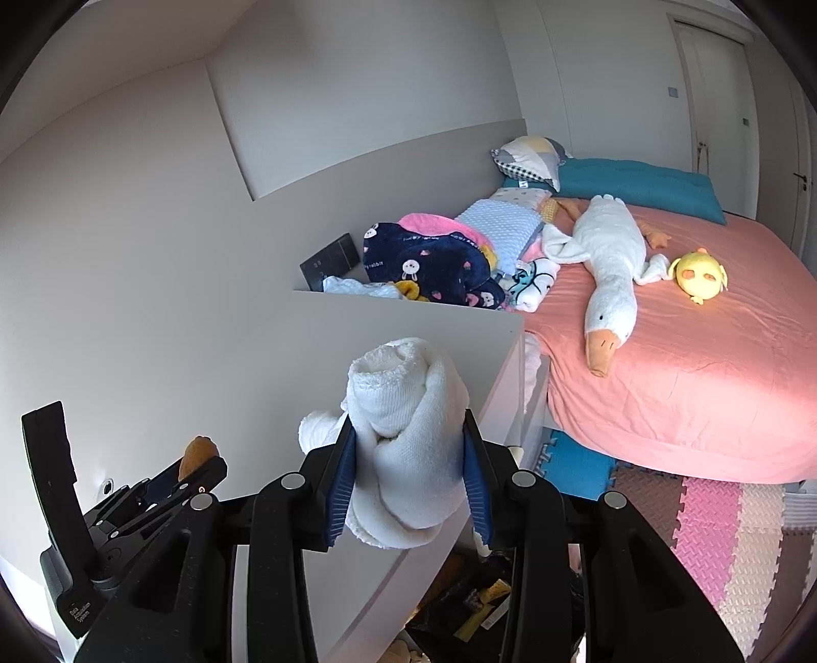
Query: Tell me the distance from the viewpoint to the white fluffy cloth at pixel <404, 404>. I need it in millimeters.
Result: 96 millimeters
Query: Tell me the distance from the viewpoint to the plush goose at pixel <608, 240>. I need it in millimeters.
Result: 785 millimeters
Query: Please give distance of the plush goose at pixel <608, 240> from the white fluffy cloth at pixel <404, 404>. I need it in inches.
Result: 38.7 inches
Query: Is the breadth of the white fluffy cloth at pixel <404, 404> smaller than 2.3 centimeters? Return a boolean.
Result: False
